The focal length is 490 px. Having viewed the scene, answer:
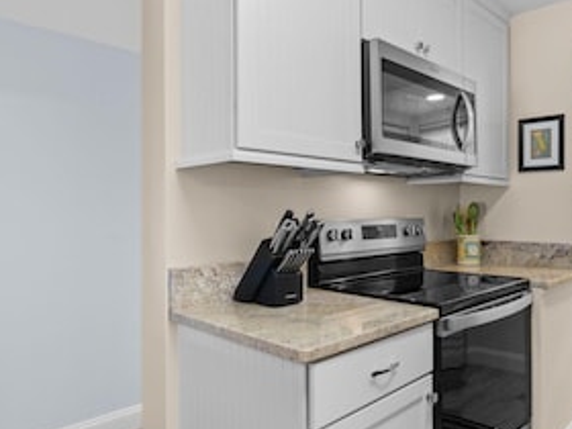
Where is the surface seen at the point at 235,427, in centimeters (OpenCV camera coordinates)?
(-12, 62, 150)

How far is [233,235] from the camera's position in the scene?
6.39 ft

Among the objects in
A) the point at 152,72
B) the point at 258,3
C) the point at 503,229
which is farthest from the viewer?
the point at 503,229

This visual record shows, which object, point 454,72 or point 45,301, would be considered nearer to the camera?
point 454,72

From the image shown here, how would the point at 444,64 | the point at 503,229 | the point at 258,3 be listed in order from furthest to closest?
the point at 503,229 > the point at 444,64 > the point at 258,3

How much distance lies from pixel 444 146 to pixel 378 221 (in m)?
0.48

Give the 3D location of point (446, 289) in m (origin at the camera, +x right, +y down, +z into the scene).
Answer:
(0.67, 0.30, 1.93)

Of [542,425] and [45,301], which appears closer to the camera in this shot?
[542,425]

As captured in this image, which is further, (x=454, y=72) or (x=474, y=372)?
(x=454, y=72)

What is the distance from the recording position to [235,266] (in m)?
1.94

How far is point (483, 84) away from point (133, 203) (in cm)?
220

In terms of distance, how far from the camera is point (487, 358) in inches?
70.7

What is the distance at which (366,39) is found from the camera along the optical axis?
1.87 meters

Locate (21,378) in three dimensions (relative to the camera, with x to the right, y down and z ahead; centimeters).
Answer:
(-132, 84, 282)

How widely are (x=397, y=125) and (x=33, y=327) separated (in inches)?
87.1

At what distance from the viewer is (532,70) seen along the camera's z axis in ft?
8.68

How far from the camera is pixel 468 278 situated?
2148 millimetres

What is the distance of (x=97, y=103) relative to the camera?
10.0 ft

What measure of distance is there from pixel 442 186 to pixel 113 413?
237cm

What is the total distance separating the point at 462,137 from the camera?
220 centimetres

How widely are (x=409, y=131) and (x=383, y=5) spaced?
525mm

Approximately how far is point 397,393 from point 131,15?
2296mm

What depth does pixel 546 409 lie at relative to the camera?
7.04 feet
